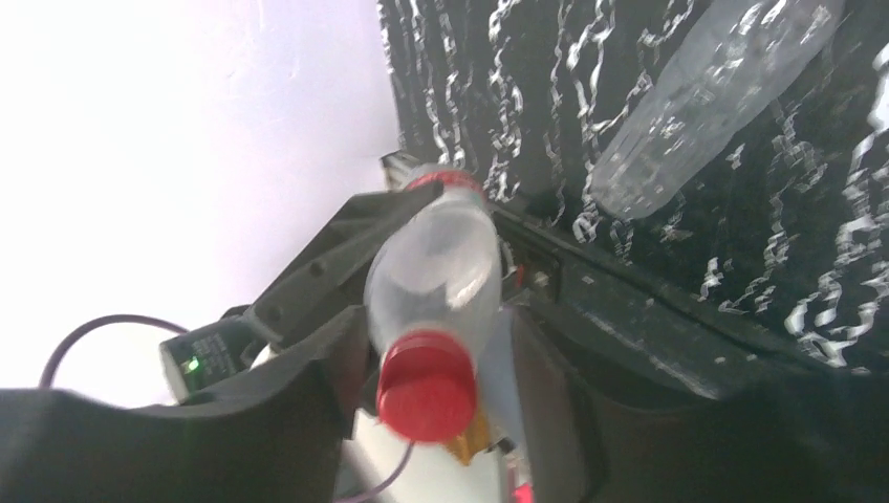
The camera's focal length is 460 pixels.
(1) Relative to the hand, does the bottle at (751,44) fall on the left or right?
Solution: Right.
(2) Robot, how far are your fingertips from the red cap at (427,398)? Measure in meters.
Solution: 0.027 metres.
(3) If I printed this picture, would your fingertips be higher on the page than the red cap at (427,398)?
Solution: Yes.
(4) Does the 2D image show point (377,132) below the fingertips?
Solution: No.
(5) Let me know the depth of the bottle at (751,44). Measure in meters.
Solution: 0.239 metres.
